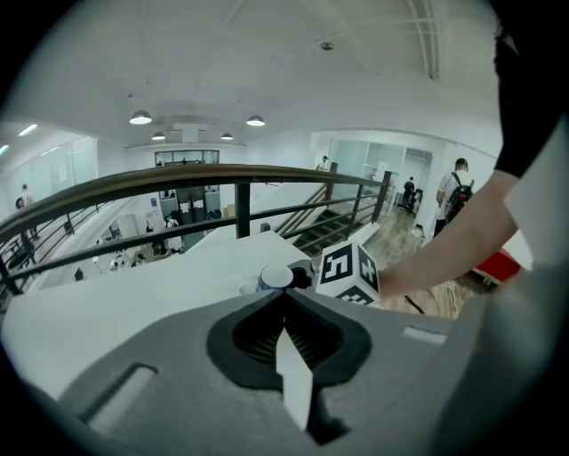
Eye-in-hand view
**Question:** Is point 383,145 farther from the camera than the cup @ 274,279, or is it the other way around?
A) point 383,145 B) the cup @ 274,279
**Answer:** A

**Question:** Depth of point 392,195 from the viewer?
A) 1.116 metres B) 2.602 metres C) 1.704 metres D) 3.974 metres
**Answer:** D

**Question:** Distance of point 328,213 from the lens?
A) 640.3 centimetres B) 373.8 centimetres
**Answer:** B

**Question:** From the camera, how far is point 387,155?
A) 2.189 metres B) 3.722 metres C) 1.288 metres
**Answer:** B

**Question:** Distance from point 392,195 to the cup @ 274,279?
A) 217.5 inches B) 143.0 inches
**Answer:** A

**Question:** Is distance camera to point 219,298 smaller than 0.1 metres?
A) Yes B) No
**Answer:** B

